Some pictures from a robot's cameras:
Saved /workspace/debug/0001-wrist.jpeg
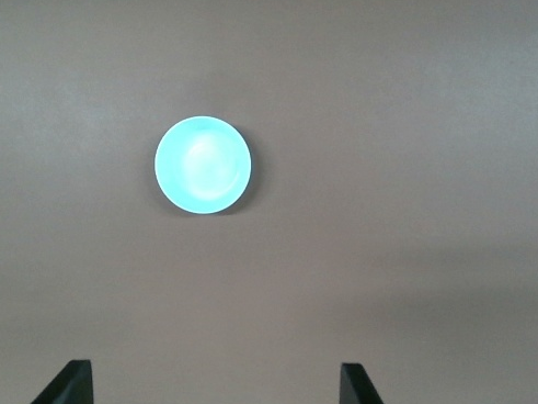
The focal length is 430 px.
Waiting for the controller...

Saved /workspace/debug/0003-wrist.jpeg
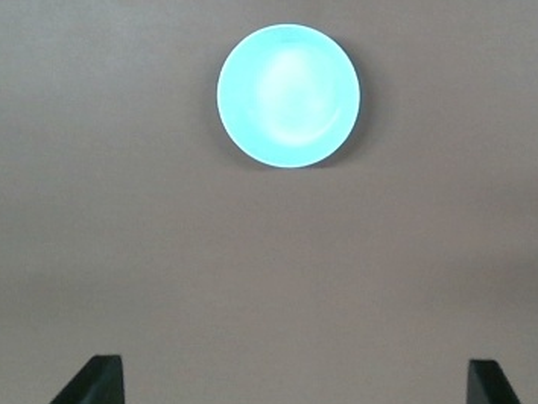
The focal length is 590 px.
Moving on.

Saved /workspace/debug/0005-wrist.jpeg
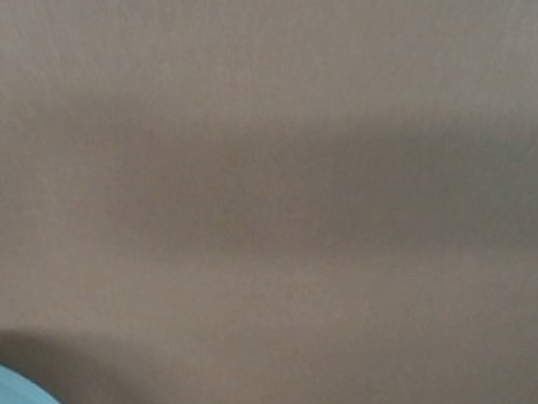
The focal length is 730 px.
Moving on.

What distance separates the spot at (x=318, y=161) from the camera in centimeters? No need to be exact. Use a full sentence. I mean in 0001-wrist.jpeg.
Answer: Along the camera's viewing axis, the spot at (x=318, y=161) is 57 centimeters out.
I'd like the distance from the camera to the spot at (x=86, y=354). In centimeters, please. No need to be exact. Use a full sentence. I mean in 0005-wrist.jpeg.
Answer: In camera coordinates, the spot at (x=86, y=354) has a depth of 18 centimeters.
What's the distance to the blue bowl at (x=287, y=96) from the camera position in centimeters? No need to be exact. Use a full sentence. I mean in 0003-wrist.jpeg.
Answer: The depth at the blue bowl at (x=287, y=96) is 53 centimeters.
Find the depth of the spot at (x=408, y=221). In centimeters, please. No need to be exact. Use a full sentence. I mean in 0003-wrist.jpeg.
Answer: As far as I can tell, the spot at (x=408, y=221) is 54 centimeters from the camera.
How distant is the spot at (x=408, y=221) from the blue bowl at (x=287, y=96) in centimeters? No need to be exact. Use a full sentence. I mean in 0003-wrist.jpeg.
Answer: Measured in 3D, the distance from the blue bowl at (x=287, y=96) to the spot at (x=408, y=221) is 16 centimeters.
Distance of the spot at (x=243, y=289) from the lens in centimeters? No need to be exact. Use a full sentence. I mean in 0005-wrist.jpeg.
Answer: The camera's distance to the spot at (x=243, y=289) comes out to 18 centimeters.
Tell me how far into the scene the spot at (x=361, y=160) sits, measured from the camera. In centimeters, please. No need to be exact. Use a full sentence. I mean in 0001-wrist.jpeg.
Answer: The camera sees the spot at (x=361, y=160) at a depth of 57 centimeters.
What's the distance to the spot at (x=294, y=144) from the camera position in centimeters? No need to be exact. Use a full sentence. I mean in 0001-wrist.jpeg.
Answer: Along the camera's viewing axis, the spot at (x=294, y=144) is 57 centimeters out.
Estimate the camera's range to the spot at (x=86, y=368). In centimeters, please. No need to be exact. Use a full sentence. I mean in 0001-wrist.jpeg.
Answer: The z-distance from the camera to the spot at (x=86, y=368) is 14 centimeters.
